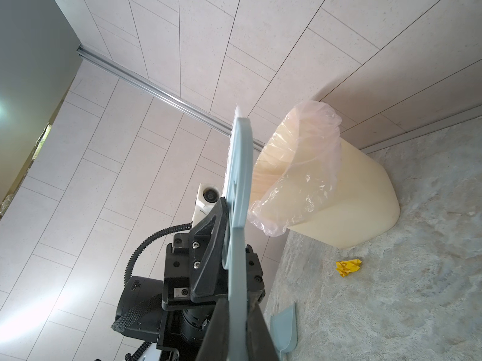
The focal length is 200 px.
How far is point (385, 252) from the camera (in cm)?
41.5
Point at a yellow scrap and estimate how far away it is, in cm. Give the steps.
Pixel: (348, 267)
Opposite edges: (336, 269), (359, 266)
Size in pixels = √((359 − 336)² + (269 − 266)²) = 23 px
Real size ≈ 5.0 cm
Depth = focal length × real size / size in pixels = 200 × 5.0 / 23 = 43.5 cm
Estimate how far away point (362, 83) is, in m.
0.43
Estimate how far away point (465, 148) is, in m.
0.35
